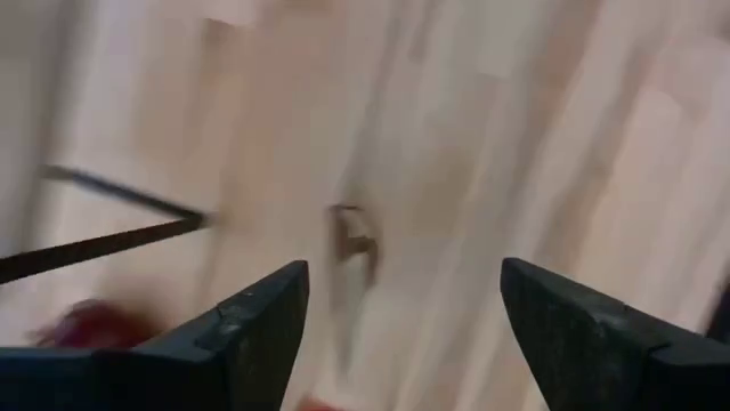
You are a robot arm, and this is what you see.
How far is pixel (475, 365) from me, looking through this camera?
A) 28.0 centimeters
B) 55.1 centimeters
A
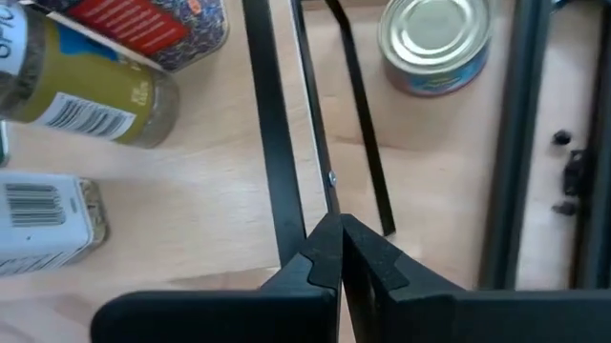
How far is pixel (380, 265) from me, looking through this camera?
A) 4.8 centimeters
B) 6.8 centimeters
B
